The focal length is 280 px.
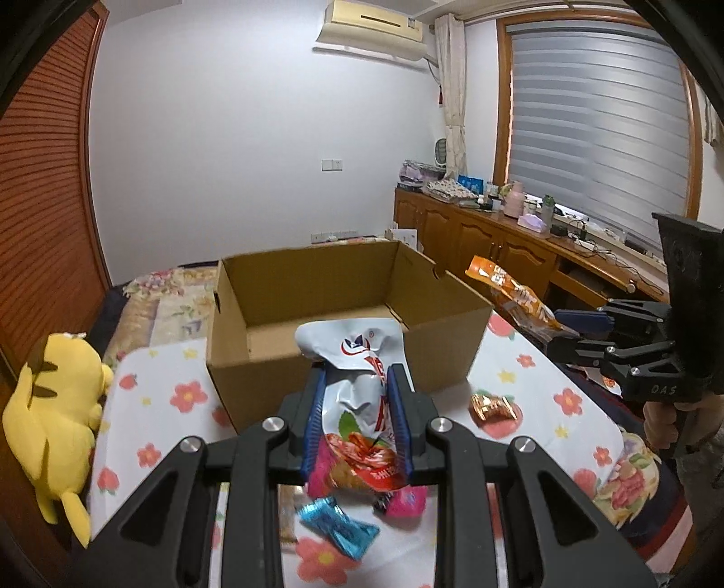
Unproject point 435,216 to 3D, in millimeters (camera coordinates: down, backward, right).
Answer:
(-612, -1931, 558)

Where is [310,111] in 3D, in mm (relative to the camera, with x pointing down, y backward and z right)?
(-1392, -1694, -362)

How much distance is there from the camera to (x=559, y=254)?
3.612 ft

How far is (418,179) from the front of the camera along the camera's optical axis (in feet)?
6.744

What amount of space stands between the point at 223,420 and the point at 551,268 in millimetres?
1457

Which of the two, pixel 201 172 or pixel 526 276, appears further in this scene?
pixel 201 172

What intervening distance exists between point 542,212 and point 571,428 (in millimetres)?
1588

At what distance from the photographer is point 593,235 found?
118.1cm

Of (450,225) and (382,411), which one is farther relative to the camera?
(450,225)

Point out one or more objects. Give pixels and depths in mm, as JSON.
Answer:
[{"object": "white snack packet", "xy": [358, 380], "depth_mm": 111}]

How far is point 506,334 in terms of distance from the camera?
0.459 metres

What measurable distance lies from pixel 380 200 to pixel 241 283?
2.123 m

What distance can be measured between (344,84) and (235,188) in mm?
1156

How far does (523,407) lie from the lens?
1.025ft

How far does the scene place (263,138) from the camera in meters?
1.661

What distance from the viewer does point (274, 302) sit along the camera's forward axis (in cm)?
44.3

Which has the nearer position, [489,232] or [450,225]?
[489,232]

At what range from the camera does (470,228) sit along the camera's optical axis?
64.47 inches
